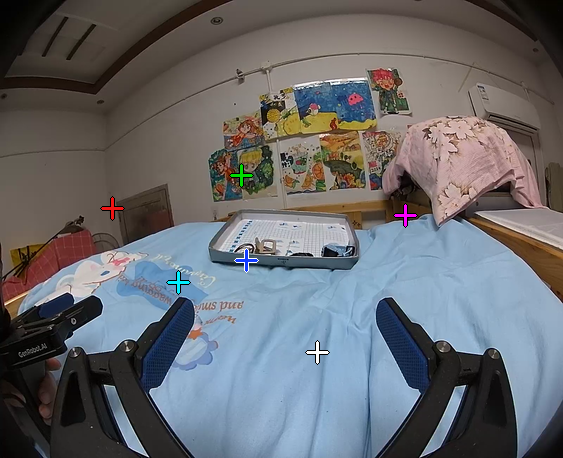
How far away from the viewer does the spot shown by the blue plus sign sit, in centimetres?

47.5

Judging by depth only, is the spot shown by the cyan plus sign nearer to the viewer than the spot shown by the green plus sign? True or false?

True

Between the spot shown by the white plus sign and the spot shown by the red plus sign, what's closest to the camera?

spot shown by the white plus sign

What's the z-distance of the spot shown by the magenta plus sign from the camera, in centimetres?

107.9

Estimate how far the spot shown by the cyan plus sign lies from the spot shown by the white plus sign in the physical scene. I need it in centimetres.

32.1

